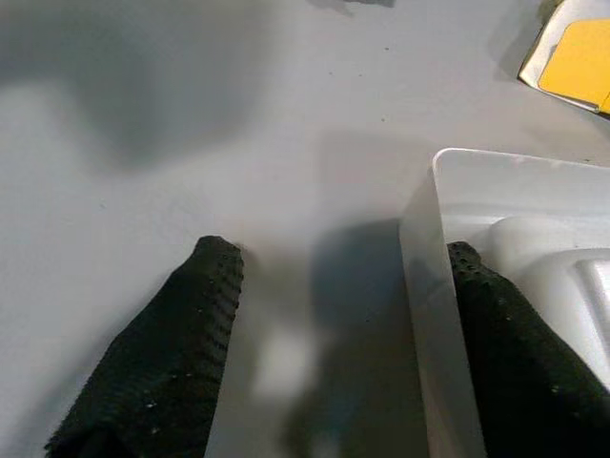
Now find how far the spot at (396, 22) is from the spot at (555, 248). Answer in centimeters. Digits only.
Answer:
10.6
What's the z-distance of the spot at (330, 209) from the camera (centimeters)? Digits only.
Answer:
11.2
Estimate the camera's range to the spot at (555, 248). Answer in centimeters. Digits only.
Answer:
10.8
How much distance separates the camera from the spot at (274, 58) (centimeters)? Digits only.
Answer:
13.5
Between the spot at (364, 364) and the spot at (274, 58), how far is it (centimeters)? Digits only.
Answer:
10.4
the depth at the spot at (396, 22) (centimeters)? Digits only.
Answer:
15.6
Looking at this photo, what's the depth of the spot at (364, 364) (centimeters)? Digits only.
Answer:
9.4
